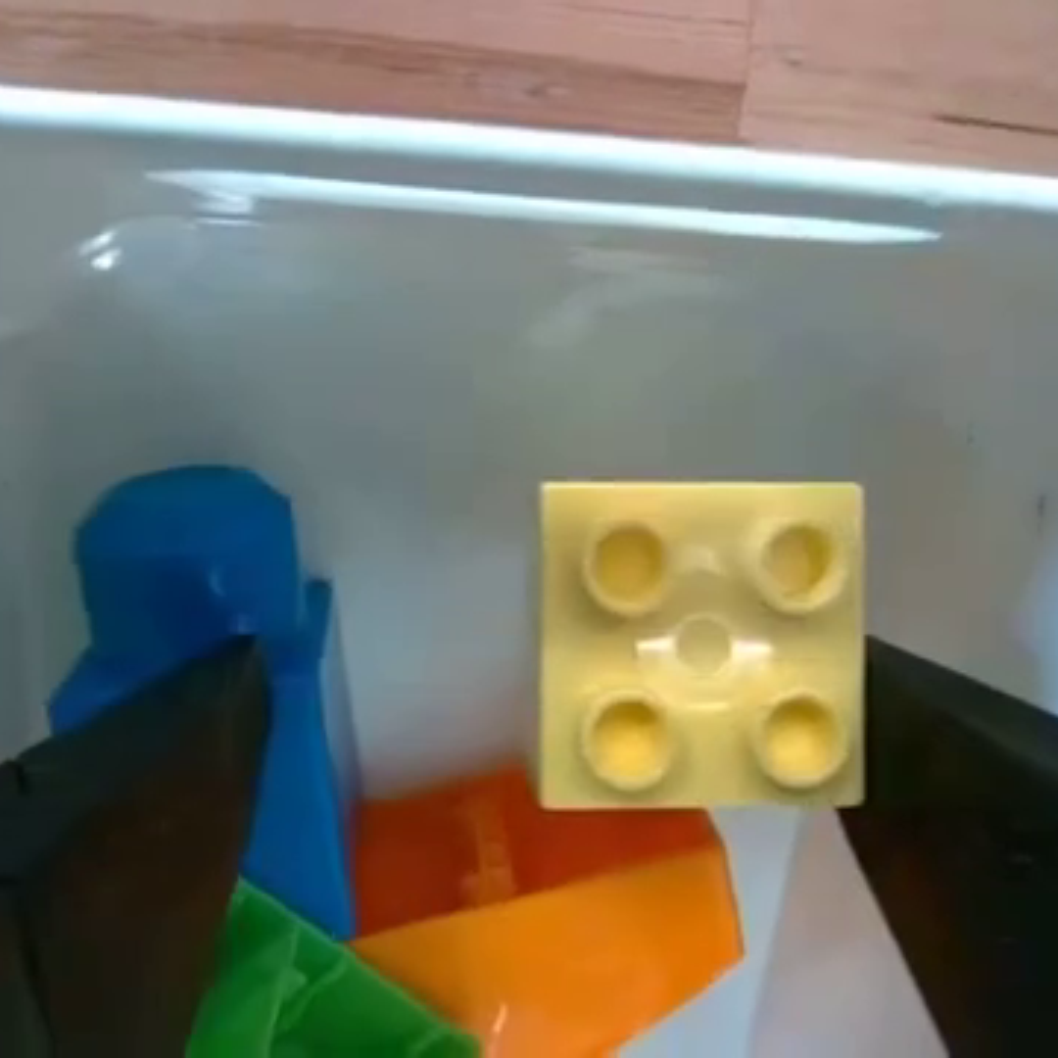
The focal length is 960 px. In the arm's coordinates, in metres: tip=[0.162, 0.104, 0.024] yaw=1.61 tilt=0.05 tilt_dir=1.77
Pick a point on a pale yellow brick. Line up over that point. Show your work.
Pale yellow brick: at (700, 648)
Spot straight below the gripper: (531, 570)
Offset right in the picture ≈ 0.008 m
Offset up in the picture ≈ 0.017 m, after correcting for the viewing angle (in raw pixels, the point is below the landing spot)
Picture right, in the arm's axes = (cos(yaw), sin(yaw)) = (cos(1.61), sin(1.61)) = (-0.039, 0.999)
Picture up, in the arm's axes = (-sin(yaw), cos(yaw)) = (-0.999, -0.039)
Move = offset right × picture right + offset up × picture up = 0.008 × (-0.039, 0.999) + 0.017 × (-0.999, -0.039) = (-0.017, 0.007) m
New position = tip + move = (0.162, 0.104) + (-0.017, 0.007) = (0.145, 0.111) m
Distance to move = √((-0.017)² + 0.007²) = 0.018 m
Lined up to begin with (within 0.02 m)? 0.018 < 0.02, so yes
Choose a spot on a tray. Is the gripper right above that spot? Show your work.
Tray: at (412, 295)
Spot straight below the gripper: (531, 570)
Offset right in the picture ≈ -0.016 m
Offset up in the picture ≈ 0.040 m
Picture right, in the arm's axes = (cos(yaw), sin(yaw)) = (cos(1.61), sin(1.61)) = (-0.039, 0.999)
Picture up, in the arm's axes = (-sin(yaw), cos(yaw)) = (-0.999, -0.039)
Move = offset right × picture right + offset up × picture up = -0.016 × (-0.039, 0.999) + 0.040 × (-0.999, -0.039) = (-0.039, -0.018) m
New position = tip + move = (0.162, 0.104) + (-0.039, -0.018) = (0.123, 0.086) m
Distance to move = √((-0.039)² + (-0.018)²) = 0.043 m
Lined up (within 0.02 m)? 0.043 ≥ 0.02, so no
